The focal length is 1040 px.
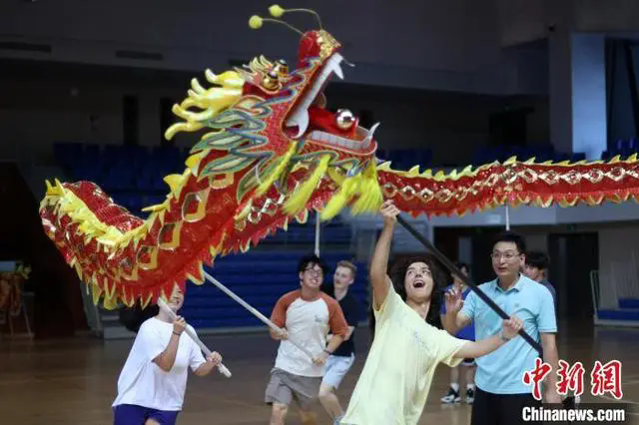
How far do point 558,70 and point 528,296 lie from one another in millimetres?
22246

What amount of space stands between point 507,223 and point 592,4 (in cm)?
1940

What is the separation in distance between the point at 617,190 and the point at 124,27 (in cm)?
1843

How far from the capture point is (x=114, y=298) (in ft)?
17.3

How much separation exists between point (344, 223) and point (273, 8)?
21.8 meters

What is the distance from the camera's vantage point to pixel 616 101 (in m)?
28.6

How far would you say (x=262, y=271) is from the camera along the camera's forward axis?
2447cm

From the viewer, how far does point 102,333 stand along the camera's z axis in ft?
75.3

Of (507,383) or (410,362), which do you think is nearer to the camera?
(410,362)

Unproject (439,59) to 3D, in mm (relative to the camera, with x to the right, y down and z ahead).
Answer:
(3319, -4228, 28719)

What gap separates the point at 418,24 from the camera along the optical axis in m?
28.6

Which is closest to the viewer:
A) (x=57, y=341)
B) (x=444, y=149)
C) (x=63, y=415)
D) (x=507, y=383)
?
(x=507, y=383)

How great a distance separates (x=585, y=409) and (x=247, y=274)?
60.1 ft

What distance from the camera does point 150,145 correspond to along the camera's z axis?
28656 mm

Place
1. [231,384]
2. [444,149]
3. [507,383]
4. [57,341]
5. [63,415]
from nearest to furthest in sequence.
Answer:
[507,383], [63,415], [231,384], [57,341], [444,149]

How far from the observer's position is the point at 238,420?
37.3 ft

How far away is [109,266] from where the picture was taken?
5137 mm

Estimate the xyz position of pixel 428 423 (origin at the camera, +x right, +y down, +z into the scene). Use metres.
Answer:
(1.16, 2.24, 11.06)

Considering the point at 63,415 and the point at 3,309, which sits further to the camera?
the point at 3,309

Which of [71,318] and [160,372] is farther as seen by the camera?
[71,318]

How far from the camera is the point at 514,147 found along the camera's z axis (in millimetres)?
28484

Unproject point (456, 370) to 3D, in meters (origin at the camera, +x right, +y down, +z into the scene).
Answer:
(1.75, 2.01, 13.24)

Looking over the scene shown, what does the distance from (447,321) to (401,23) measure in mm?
22988
